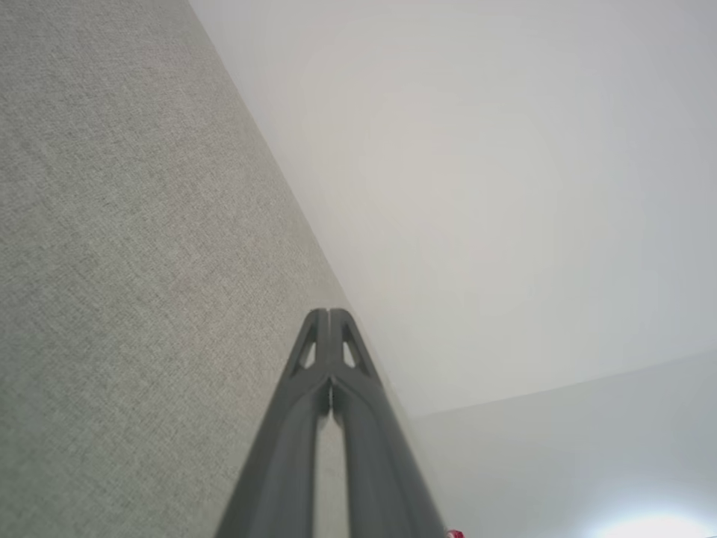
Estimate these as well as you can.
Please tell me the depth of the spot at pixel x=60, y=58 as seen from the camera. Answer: About 17.7 cm.
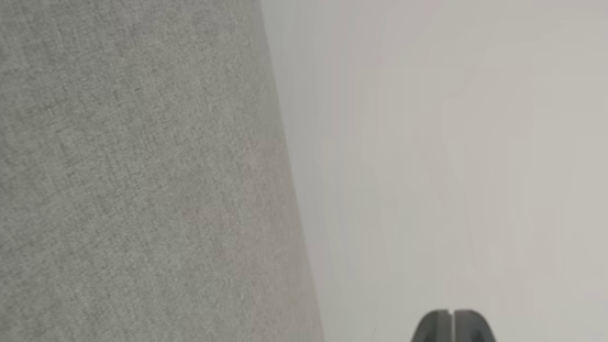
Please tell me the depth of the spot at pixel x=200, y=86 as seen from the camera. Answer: About 29.3 cm.
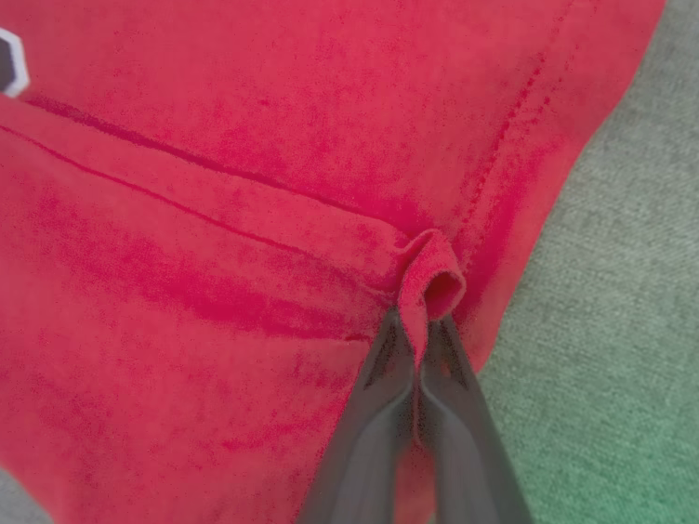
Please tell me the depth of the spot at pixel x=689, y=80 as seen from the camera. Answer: About 9.0 cm.
